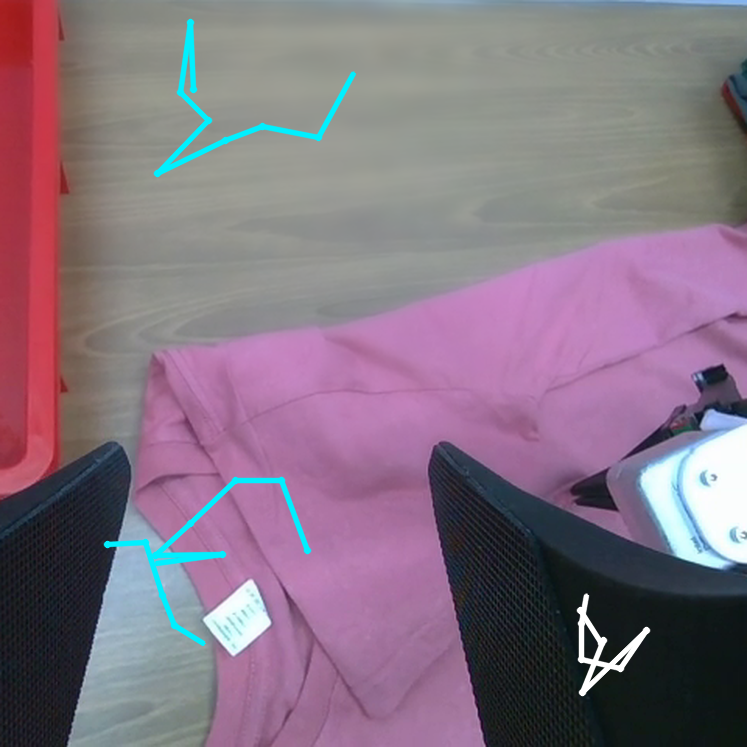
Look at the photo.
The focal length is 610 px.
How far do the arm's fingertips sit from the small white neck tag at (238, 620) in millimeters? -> 212
